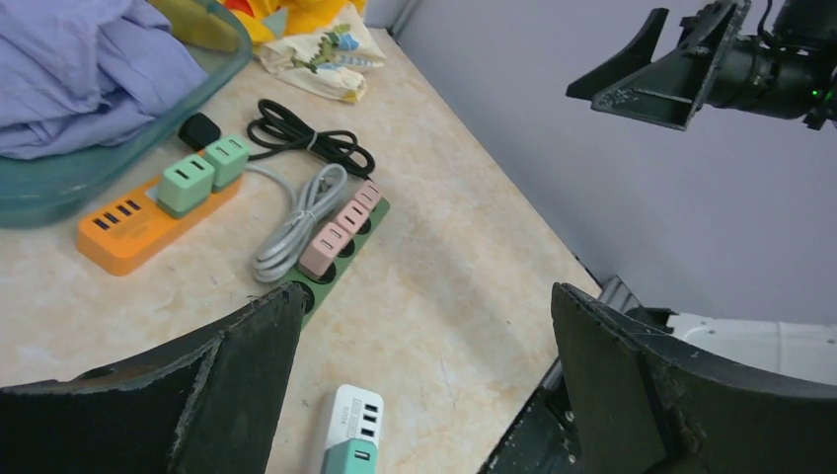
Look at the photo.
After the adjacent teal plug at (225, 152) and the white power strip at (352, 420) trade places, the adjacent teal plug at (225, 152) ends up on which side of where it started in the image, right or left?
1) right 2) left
1) right
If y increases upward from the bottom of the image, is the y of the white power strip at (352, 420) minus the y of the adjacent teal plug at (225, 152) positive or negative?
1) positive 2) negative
2) negative
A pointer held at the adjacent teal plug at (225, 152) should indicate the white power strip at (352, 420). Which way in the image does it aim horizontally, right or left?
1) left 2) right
2) right
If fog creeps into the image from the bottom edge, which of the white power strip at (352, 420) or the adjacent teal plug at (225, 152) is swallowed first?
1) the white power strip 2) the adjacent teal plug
1) the white power strip
